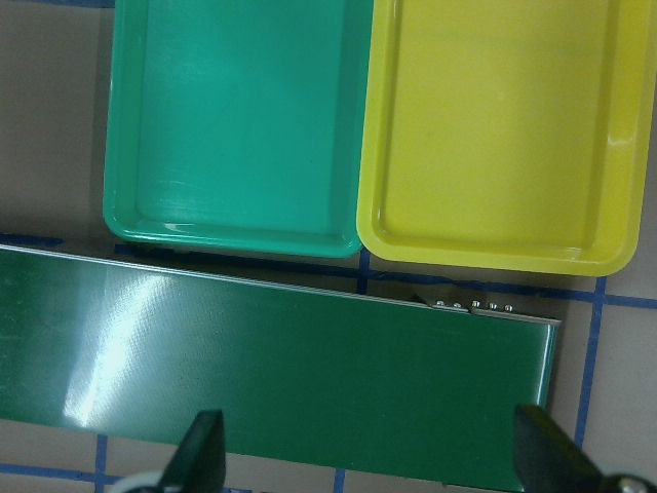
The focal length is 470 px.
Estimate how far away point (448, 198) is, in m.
0.472
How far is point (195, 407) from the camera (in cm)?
41.2
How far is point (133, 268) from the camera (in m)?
0.407
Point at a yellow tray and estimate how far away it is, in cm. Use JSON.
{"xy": [509, 107], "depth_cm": 46.7}
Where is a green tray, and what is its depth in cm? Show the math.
Pixel: (238, 98)
Opposite edges: (109, 116), (361, 128)
Span in the image = sqrt((361 - 109)^2 + (128 - 116)^2) = 252 px
Real span: about 23.7 cm
Distance from the camera = focal length * real span / span in the image = 470 * 23.7 / 252 = 44.2 cm
